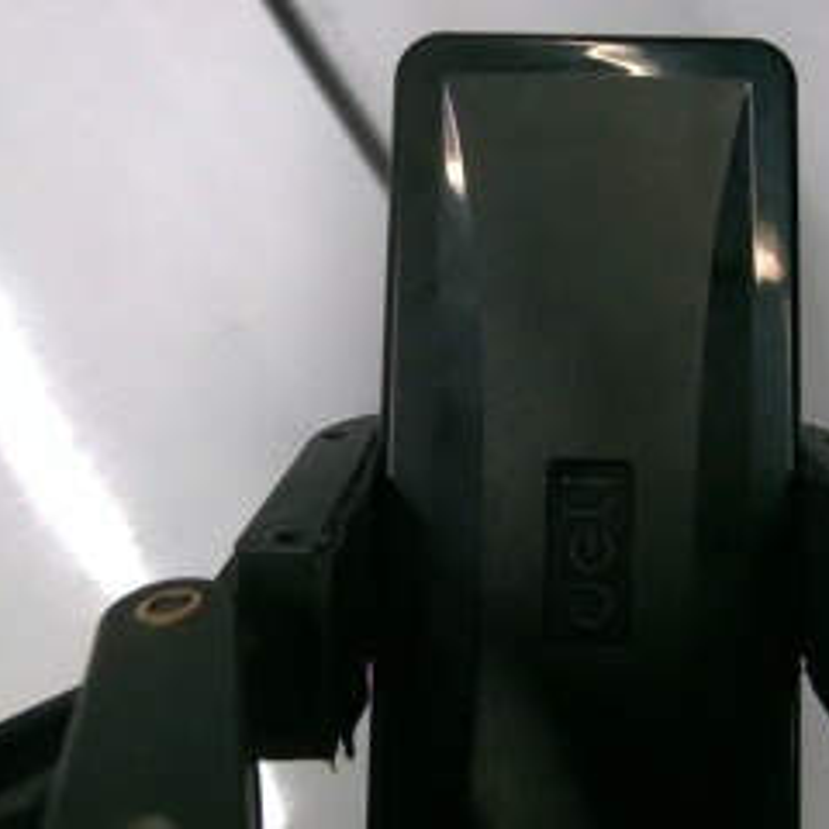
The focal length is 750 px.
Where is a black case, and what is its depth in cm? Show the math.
Pixel: (588, 664)
Edges: (385, 431), (796, 431)
Size in pixels = 796 - 385 = 411 px
Physical size ~ 4.3 cm
Depth = focal length * physical size / size in pixels = 750 * 4.3 / 411 = 7.8 cm
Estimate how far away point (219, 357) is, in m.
0.117
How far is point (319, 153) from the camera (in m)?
0.121
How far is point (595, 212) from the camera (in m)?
0.080
